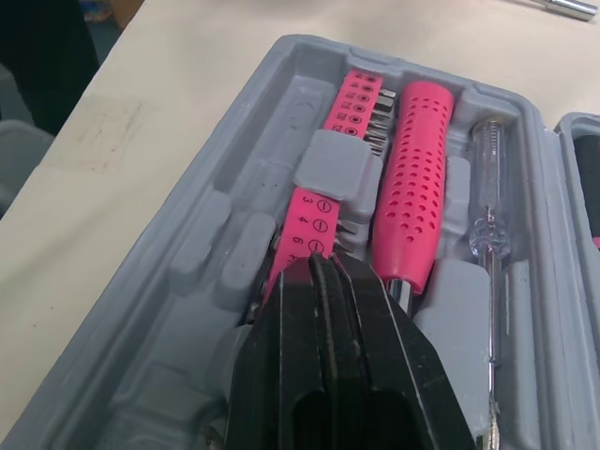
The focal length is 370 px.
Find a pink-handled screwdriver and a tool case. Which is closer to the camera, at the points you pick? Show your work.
Pink-handled screwdriver: at (407, 227), depth ~ 11.9 cm
Tool case: at (141, 379), depth ~ 9.3 cm
Compare the depths: 9.3 < 11.9
Closer to the camera: tool case
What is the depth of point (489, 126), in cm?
16.1
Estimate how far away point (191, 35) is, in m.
0.203
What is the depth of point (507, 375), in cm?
9.9
